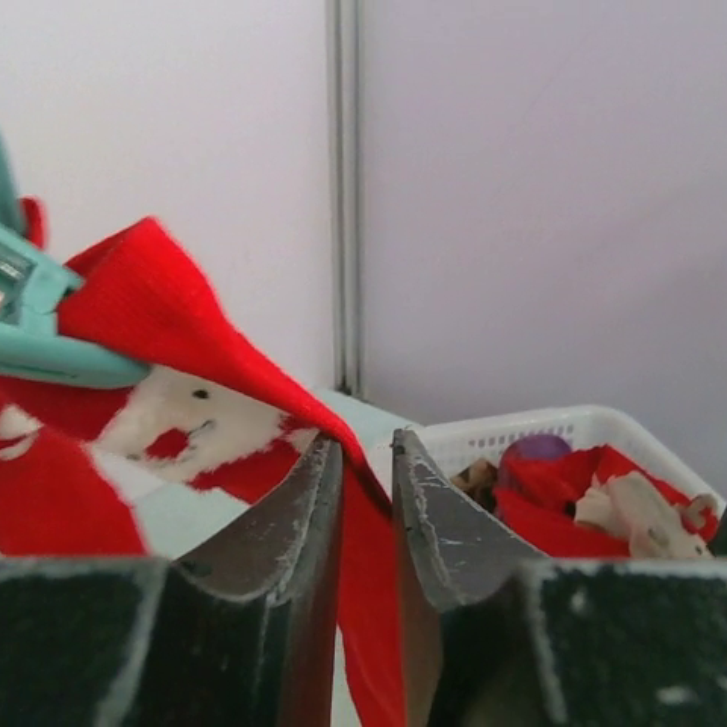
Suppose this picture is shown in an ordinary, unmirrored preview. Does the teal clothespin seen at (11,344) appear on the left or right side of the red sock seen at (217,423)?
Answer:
left
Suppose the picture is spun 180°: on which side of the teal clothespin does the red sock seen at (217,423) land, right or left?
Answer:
left
